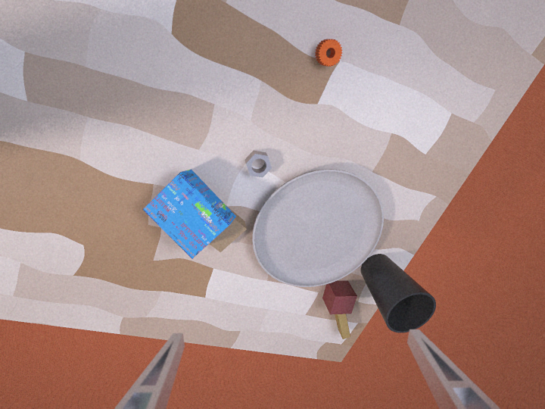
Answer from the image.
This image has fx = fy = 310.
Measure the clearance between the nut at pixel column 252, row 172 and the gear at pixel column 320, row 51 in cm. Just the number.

10.7

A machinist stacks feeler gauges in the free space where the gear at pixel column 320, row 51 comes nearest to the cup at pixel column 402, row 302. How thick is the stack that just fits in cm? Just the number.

26.6

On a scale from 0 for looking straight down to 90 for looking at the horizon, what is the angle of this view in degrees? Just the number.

29

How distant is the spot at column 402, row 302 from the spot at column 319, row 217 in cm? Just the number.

16.9

